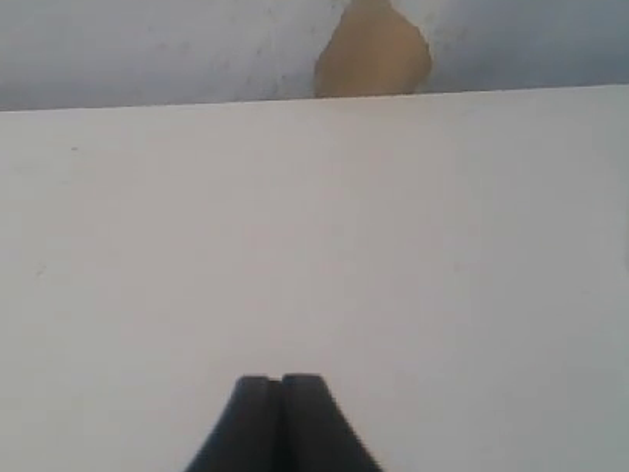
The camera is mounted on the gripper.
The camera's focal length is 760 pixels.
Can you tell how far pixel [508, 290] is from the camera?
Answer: approx. 43.9 centimeters
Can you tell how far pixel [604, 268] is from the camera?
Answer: approx. 45.7 centimeters
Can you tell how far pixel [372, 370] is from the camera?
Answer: approx. 38.3 centimeters
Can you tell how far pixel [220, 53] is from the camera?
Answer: approx. 70.7 centimeters
